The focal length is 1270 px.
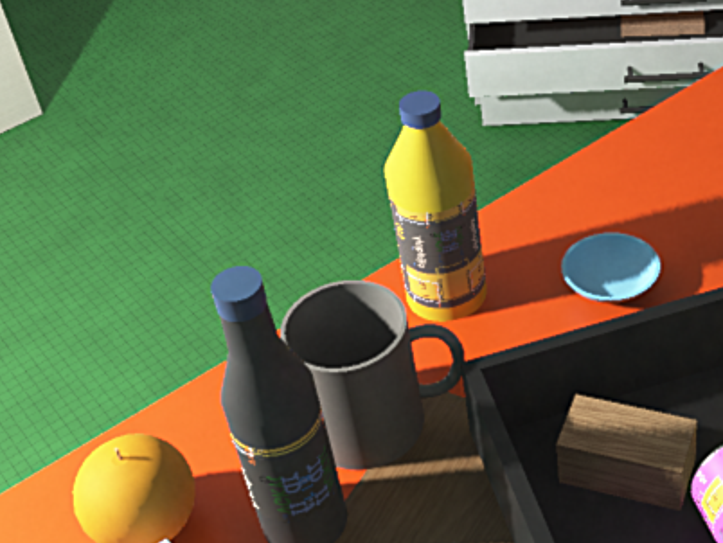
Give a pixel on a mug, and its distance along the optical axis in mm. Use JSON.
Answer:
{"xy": [374, 391], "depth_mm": 884}

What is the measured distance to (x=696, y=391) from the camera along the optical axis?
0.94 metres

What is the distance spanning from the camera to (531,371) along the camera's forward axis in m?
0.90

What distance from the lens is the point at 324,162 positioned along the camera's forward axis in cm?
223.8

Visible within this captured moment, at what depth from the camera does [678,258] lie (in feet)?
3.43

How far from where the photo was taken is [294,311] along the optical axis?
3.010 feet

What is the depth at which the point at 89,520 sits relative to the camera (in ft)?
2.88

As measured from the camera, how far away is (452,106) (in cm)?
230.5

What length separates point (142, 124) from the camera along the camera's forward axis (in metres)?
2.40
